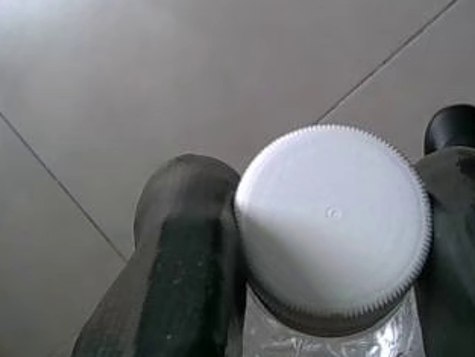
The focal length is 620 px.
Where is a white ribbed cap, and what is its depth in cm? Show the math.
Position in the image: (331, 205)
Endpoints: (313, 128), (360, 330)
Apparent size = √((360 − 313)² + (330 − 128)²) = 207 px
Real size ≈ 2.9 cm
Depth = focal length × real size / apparent size = 620 × 2.9 / 207 = 8.7 cm
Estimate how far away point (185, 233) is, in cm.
7.1
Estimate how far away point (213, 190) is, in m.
0.083
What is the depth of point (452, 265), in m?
0.074
